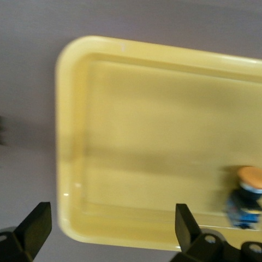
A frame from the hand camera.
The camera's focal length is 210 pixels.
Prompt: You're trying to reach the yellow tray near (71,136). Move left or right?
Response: Left

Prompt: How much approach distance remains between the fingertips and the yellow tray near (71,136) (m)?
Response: Approx. 0.072 meters

